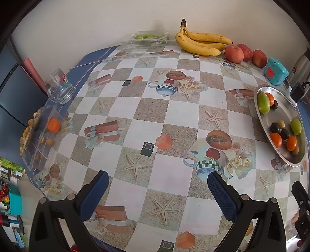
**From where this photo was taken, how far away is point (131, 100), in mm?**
269 mm.

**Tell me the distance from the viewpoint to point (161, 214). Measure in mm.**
162 mm.

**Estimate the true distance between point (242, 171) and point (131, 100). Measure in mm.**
That's roughly 281 mm.

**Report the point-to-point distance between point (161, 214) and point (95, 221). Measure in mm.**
My estimate is 129 mm.

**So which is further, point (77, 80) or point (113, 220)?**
Point (77, 80) is the farther one.

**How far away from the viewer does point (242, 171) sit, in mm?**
171 mm.

